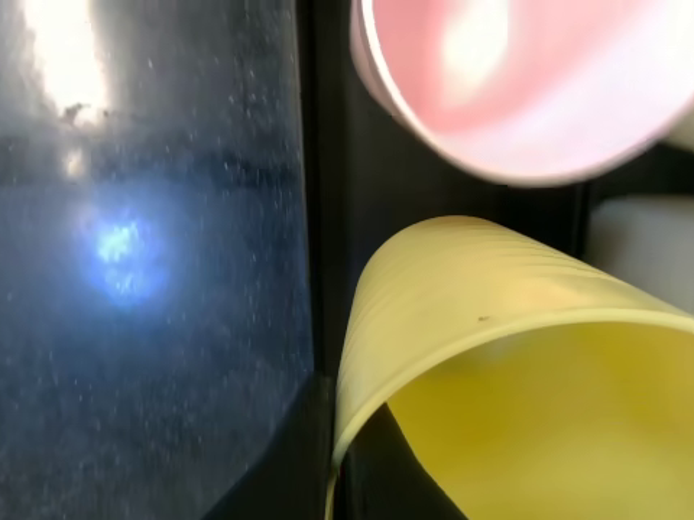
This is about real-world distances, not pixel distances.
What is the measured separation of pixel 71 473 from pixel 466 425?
0.551 feet

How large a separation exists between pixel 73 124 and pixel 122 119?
0.055 ft

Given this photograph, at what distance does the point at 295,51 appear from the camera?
163mm

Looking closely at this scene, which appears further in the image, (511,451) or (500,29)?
(500,29)

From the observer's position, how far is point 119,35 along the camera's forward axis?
150mm

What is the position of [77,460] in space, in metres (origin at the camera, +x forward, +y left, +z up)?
(0.188, 0.114, -0.085)

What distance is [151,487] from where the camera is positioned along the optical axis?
7.78 inches

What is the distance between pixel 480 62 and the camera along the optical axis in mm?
168

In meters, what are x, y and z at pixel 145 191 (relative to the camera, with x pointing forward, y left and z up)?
(0.165, 0.074, 0.025)

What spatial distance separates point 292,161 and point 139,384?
0.109 metres

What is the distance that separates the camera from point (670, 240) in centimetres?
14.9

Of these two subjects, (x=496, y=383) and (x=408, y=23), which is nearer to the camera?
(x=496, y=383)

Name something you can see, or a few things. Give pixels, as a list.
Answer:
- pink cup (540, 72)
- yellow cup (540, 332)

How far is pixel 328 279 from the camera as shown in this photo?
0.189 metres

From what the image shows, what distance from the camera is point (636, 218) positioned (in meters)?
0.167

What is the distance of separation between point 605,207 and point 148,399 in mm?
196

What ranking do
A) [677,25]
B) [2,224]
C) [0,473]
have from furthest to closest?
[0,473]
[2,224]
[677,25]

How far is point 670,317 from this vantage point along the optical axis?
0.069 metres
